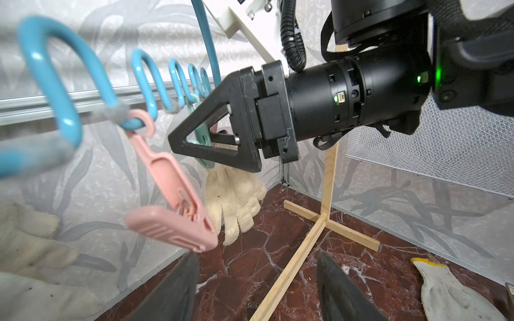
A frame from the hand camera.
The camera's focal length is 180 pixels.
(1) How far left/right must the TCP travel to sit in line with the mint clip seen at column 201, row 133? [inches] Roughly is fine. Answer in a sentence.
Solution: Seen from the wrist camera, the mint clip seen at column 201, row 133 is offset from the fingertips by 2 in left.
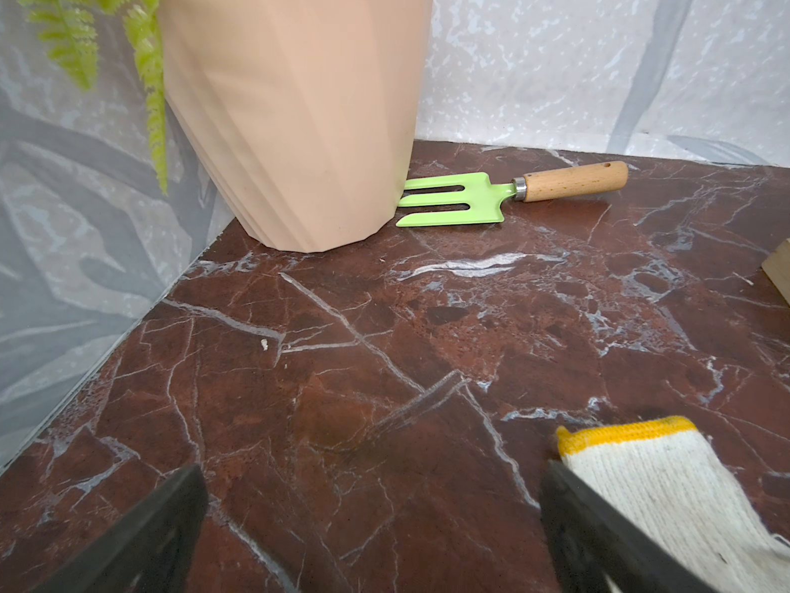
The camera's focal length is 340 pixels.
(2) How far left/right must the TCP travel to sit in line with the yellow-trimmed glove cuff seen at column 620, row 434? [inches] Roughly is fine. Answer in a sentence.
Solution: Seen from the wrist camera, the yellow-trimmed glove cuff seen at column 620, row 434 is offset from the fingertips by 5 in right.
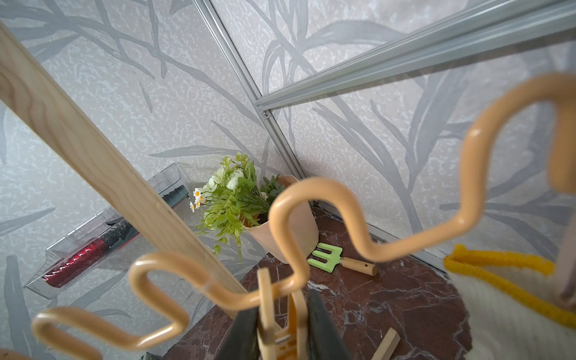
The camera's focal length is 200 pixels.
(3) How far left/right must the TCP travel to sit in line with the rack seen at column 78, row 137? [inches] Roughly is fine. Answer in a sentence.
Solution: Seen from the wrist camera, the rack seen at column 78, row 137 is offset from the fingertips by 5 in left.
